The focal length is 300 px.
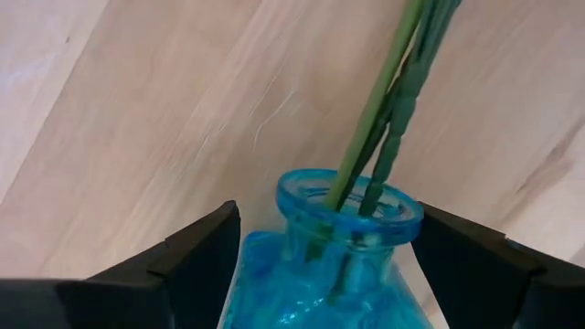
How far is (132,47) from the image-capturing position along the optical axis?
115 mm

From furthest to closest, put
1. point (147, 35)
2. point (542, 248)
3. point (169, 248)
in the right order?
1. point (542, 248)
2. point (147, 35)
3. point (169, 248)

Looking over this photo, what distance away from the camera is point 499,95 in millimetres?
126

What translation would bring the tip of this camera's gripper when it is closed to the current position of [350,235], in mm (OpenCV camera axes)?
(8, 2, -15)

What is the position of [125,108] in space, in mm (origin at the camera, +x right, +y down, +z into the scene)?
(-69, -24, 120)

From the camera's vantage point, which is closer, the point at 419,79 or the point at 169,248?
the point at 169,248

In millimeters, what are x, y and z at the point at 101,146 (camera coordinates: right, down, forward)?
(-81, -9, 123)

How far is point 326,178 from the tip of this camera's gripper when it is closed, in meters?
0.020

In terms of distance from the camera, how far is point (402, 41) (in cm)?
11.8

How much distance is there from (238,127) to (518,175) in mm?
128

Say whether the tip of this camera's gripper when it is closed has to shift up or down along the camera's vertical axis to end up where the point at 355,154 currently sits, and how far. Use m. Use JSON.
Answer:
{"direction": "up", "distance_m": 0.024}

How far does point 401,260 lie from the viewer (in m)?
0.141

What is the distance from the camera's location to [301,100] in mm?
123

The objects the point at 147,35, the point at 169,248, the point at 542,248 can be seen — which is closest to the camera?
the point at 169,248

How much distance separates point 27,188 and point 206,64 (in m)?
0.094

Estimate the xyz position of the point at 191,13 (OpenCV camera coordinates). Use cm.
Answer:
(-4.0, -6.0, 11.4)

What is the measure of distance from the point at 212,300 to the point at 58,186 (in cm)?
9.5

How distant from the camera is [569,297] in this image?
0.049 metres

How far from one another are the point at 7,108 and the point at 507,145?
21.1cm

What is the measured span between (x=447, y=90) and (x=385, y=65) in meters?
0.029

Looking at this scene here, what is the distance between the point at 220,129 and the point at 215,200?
0.031 meters

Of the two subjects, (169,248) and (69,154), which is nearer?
(169,248)

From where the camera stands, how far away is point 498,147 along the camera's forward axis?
131 millimetres

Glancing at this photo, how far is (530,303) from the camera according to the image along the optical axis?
57mm

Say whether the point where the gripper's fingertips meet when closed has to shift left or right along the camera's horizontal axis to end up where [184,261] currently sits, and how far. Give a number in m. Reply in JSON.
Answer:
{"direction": "left", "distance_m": 0.034}

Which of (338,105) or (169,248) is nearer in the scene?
(169,248)

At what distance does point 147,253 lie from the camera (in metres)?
0.067
